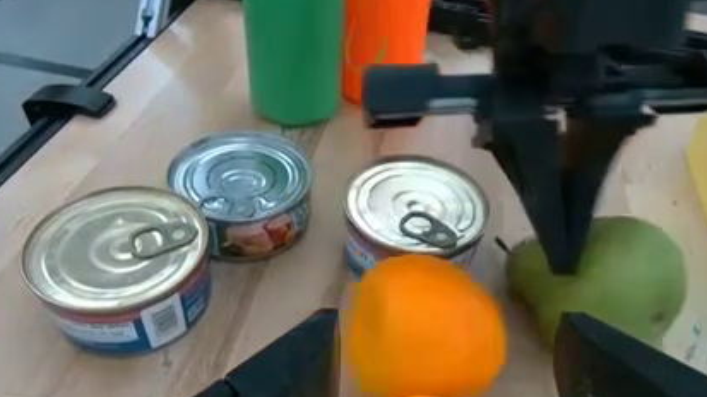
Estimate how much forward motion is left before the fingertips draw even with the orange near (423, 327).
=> about 11.7cm
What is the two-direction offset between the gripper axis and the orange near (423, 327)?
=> right by 0.3cm, down by 6.6cm
